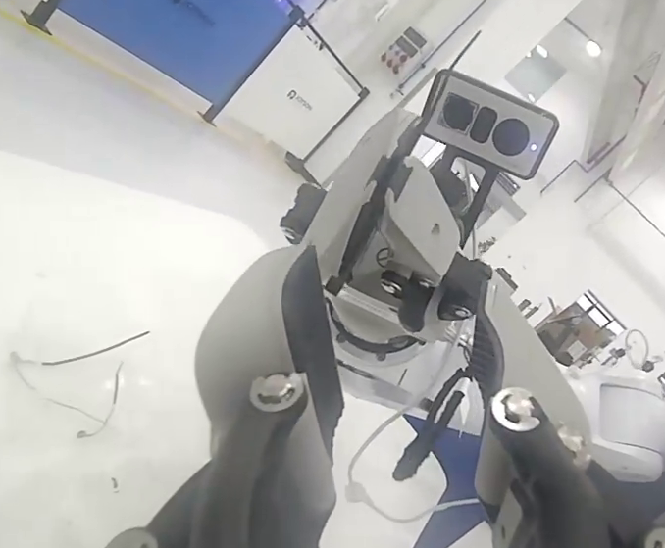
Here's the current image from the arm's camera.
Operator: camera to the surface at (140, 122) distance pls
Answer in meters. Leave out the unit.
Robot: 3.025
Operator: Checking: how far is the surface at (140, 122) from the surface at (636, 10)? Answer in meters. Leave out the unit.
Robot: 5.585
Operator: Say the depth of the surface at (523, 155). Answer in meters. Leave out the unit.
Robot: 0.231
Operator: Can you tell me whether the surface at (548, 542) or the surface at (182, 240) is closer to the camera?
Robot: surface at (548, 542)
